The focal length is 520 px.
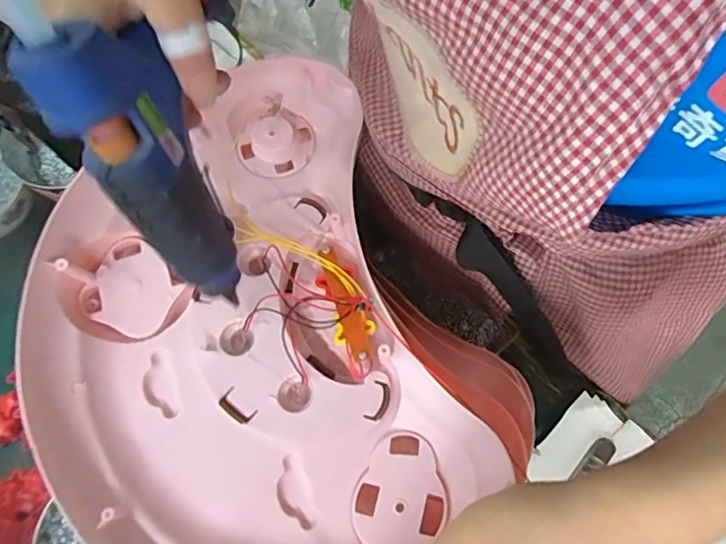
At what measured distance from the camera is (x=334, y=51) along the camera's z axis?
1.063 m

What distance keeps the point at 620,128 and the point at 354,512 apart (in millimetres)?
251

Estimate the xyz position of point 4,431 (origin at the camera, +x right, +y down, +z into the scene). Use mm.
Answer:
(-317, 142, 530)

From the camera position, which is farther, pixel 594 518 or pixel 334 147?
pixel 334 147

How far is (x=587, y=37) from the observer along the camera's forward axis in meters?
0.141

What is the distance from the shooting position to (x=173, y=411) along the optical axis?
333 mm

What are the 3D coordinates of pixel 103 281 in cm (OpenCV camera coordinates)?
(-15.9, 0.5, 35.5)

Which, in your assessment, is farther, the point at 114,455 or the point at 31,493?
the point at 31,493

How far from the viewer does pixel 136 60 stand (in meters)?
0.227

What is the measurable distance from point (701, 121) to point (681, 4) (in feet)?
0.112

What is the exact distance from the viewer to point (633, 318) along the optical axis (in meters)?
0.353

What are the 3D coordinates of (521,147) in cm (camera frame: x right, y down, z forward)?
(6.0, -4.7, 18.6)

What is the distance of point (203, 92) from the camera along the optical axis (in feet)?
0.847

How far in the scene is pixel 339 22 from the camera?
1.074 meters

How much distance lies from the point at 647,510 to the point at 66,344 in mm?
316

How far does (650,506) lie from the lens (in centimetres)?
20.0

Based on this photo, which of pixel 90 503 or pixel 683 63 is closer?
pixel 683 63

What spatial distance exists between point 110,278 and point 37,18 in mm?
187

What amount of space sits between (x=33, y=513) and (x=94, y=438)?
0.240 m

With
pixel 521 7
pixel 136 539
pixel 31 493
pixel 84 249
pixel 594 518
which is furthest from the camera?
pixel 31 493

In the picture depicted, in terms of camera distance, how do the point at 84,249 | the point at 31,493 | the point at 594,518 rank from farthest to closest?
the point at 31,493, the point at 84,249, the point at 594,518

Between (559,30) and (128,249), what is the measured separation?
1.037 feet

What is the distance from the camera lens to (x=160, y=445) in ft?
1.059
